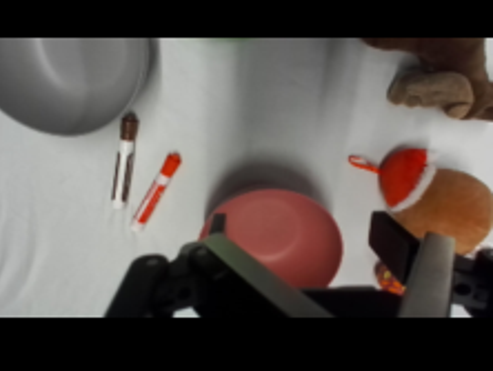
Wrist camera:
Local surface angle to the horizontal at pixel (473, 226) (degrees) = 14
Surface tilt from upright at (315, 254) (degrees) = 40
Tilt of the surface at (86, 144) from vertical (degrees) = 90
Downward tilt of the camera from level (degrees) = 68
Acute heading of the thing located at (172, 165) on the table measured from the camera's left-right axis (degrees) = 58
